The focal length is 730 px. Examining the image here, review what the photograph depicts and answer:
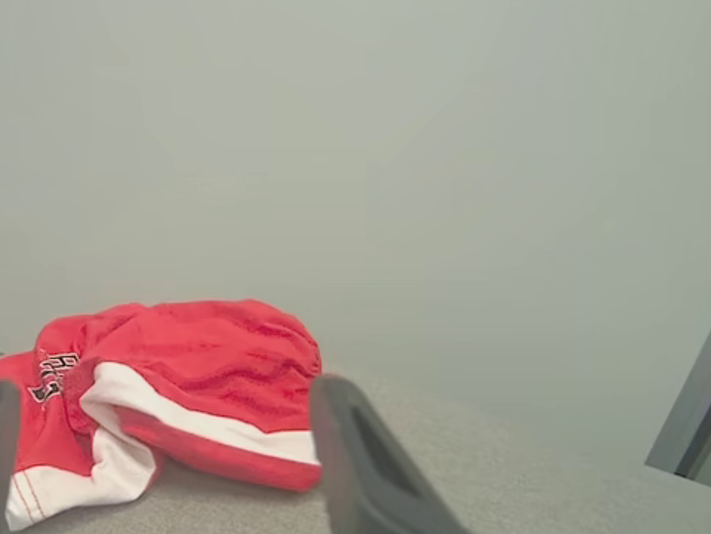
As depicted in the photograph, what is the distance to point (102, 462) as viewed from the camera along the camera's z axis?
12.68 inches

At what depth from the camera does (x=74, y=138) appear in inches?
35.93

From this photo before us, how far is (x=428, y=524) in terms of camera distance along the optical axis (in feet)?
0.252

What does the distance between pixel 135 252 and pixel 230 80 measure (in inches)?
9.73

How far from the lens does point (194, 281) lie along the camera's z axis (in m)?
0.907

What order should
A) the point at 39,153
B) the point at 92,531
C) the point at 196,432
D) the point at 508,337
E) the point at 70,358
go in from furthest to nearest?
1. the point at 39,153
2. the point at 508,337
3. the point at 70,358
4. the point at 196,432
5. the point at 92,531

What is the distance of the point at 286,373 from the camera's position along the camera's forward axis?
0.396 metres

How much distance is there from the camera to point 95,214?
926 mm

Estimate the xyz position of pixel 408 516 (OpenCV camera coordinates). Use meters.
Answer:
(0.006, 0.026, 0.077)

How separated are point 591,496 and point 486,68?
47.0cm

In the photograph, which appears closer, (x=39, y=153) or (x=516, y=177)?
(x=516, y=177)

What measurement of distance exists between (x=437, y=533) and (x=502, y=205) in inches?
29.63

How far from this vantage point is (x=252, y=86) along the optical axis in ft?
2.775

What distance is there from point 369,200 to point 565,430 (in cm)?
32.4

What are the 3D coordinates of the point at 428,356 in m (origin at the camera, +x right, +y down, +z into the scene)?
(0.079, 0.103, 0.857)

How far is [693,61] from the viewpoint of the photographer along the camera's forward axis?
75.2 cm

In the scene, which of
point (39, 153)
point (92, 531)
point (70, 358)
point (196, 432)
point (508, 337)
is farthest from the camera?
point (39, 153)

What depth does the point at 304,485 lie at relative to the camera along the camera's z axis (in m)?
0.348

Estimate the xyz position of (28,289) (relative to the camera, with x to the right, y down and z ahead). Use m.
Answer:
(-0.461, 0.028, 0.975)

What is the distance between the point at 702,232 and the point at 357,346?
351mm

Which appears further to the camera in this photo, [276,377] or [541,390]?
[541,390]

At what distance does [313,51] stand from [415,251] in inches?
9.57

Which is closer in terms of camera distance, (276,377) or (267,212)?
(276,377)
